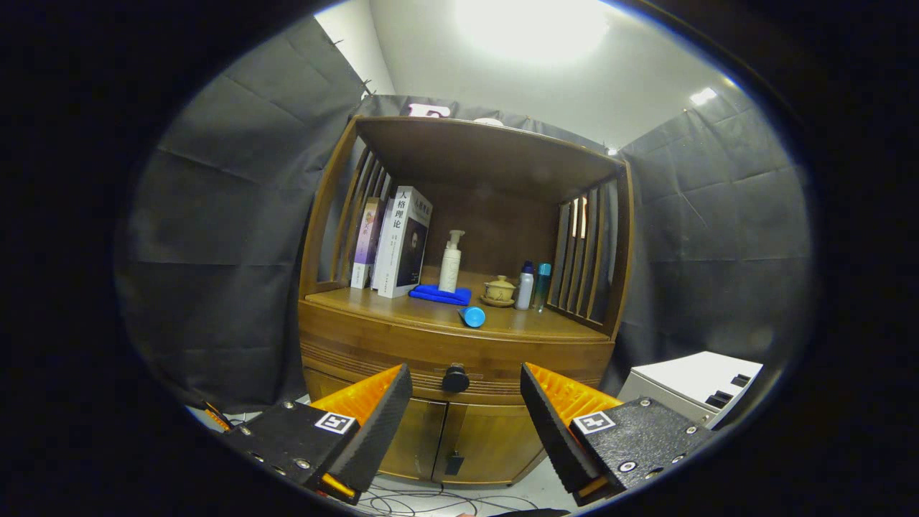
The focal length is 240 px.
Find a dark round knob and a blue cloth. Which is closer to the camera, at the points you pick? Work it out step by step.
Dark round knob: at (454, 383), depth ≈ 27.9 cm
Blue cloth: at (426, 291), depth ≈ 53.3 cm
Comparison: 27.9 < 53.3
Answer: dark round knob
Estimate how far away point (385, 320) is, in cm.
32.5
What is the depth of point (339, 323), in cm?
31.0
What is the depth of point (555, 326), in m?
0.419
